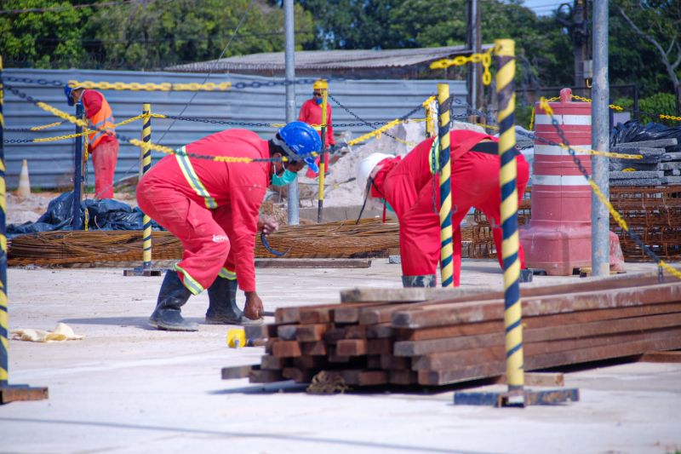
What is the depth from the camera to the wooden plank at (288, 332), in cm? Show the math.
Edges: (277, 332), (297, 332)
Real size across the line of sight ~ 10.2 cm
Size in pixels = 297 - 277 = 20 px
Focal length ~ 2270 px
Distance = focal length * real size / size in pixels = 2270 * 10.2 / 20 = 1157.7 cm
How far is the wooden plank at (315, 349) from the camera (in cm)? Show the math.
Edges: (301, 350), (326, 347)
Real size across the line of sight ~ 12.9 cm
Size in pixels = sqrt((326 - 301)**2 + (350 - 347)**2) = 25 px
Distance = focal length * real size / size in pixels = 2270 * 12.9 / 25 = 1171.3 cm
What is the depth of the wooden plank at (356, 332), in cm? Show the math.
Edges: (346, 332), (366, 332)
Real size across the line of sight ~ 10.2 cm
Size in pixels = 366 - 346 = 20 px
Distance = focal length * real size / size in pixels = 2270 * 10.2 / 20 = 1157.7 cm
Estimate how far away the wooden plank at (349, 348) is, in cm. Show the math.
Edges: (335, 347), (367, 347)
Real size across the line of sight ~ 15.6 cm
Size in pixels = 367 - 335 = 32 px
Distance = focal length * real size / size in pixels = 2270 * 15.6 / 32 = 1106.6 cm
